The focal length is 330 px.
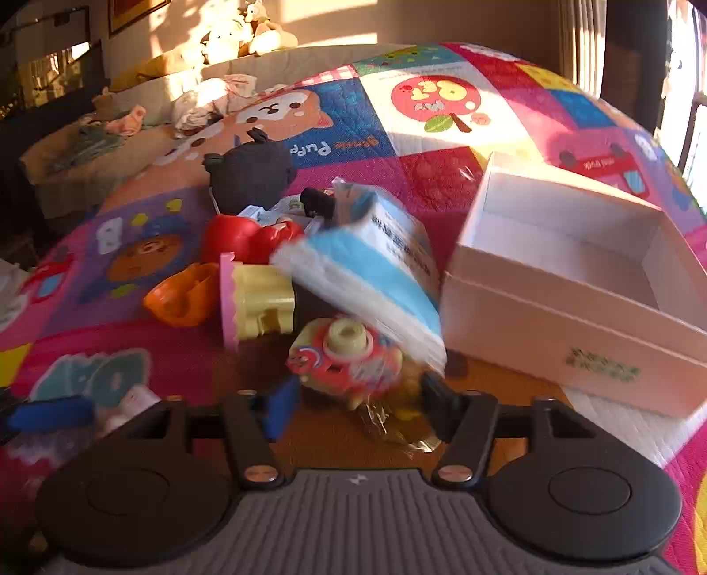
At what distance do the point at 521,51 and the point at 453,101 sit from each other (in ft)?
3.130

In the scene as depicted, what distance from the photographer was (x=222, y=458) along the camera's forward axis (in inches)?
4.80

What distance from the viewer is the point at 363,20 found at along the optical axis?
1006 mm

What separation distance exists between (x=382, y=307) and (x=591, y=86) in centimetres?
101.6

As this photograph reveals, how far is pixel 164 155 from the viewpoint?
0.366m

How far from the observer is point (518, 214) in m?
0.285

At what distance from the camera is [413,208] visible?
316mm

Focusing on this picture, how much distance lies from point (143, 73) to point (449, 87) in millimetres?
1780

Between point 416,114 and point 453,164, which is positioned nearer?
point 453,164

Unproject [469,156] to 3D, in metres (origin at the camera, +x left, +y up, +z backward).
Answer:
(-0.136, 0.171, -0.360)

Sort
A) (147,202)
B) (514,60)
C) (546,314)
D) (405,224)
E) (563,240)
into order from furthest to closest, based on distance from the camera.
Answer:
(514,60)
(147,202)
(563,240)
(405,224)
(546,314)

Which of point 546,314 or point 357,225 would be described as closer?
point 546,314

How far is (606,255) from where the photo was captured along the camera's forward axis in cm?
25.1

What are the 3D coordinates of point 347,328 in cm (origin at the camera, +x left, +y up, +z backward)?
(0.4, -1.2, -13.0)

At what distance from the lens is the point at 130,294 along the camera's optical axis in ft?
0.732

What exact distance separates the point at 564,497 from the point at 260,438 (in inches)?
2.56

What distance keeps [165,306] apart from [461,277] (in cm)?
17.8

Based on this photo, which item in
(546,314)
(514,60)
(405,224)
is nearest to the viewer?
(546,314)

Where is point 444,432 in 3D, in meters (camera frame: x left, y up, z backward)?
(-0.028, -0.043, -0.097)

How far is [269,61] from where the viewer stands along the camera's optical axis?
1030 millimetres

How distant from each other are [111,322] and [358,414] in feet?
0.645

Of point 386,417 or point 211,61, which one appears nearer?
point 386,417

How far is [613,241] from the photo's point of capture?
252 mm
